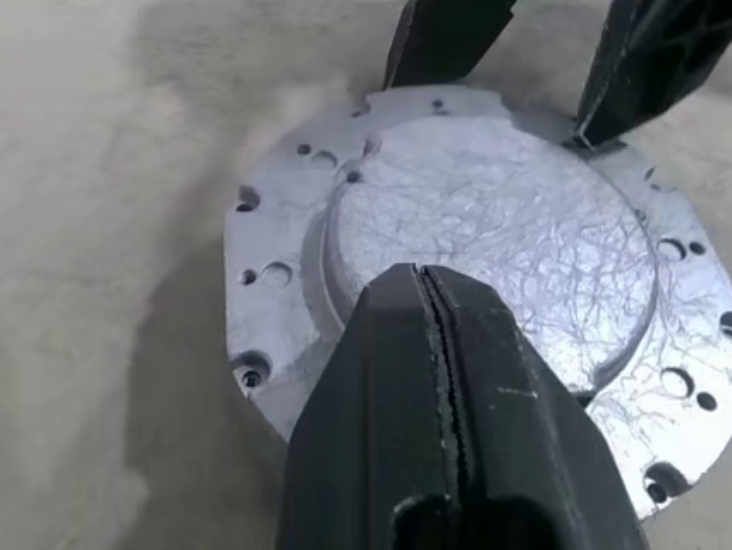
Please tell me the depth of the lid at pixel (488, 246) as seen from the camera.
About 4.6 inches
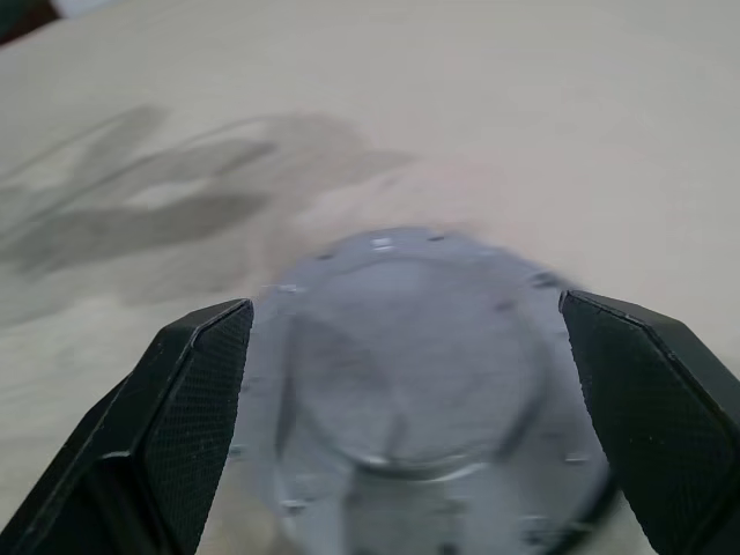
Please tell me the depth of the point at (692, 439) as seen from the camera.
About 2.4 inches
